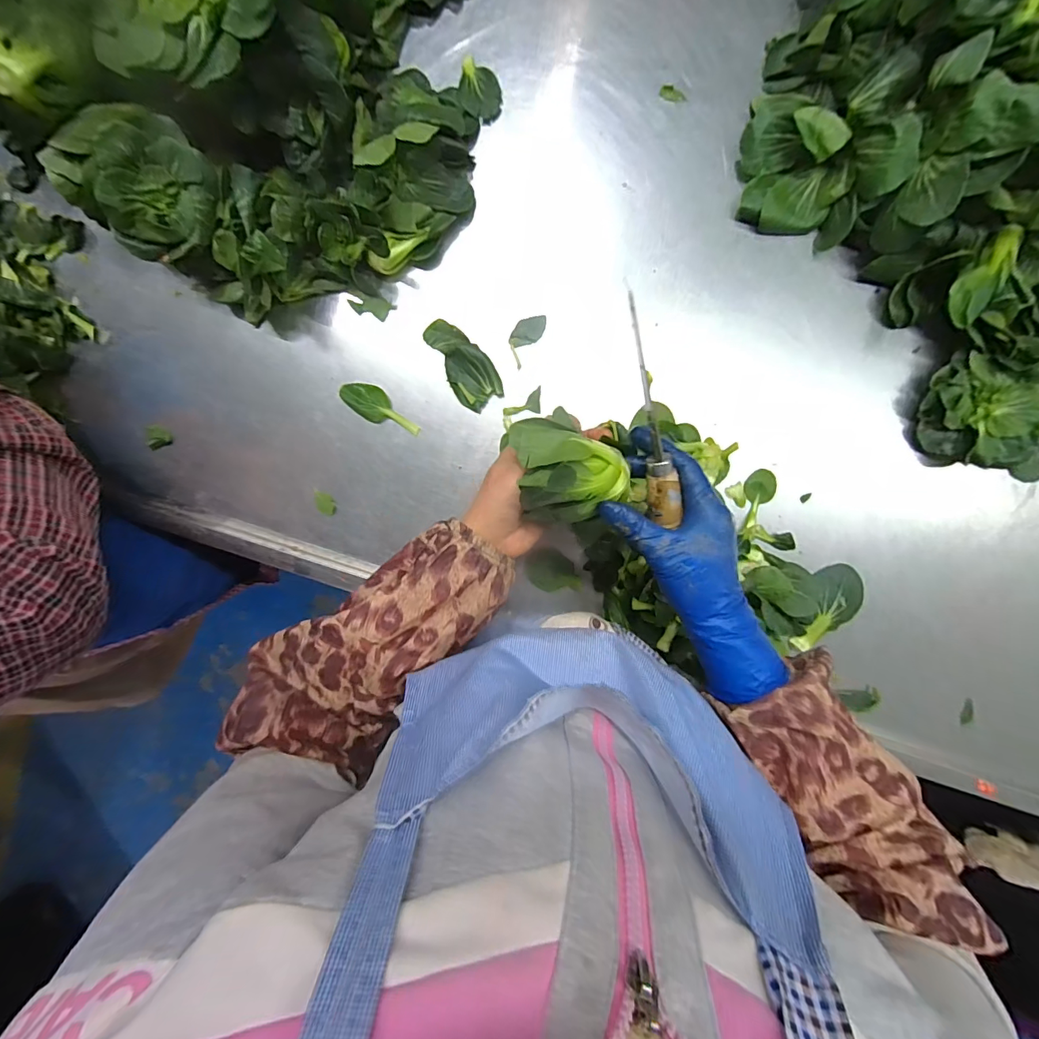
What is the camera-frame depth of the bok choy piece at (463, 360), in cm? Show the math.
Edges: (434, 320), (485, 407)
Actual span across the line of sight ~ 10.1 cm
Span in pixels = sqrt((485 - 434)**2 + (407 - 320)**2) = 101 px
Focal length ~ 450 px
Depth = focal length * actual span / span in pixels = 450 * 10.1 / 101 = 45.0 cm
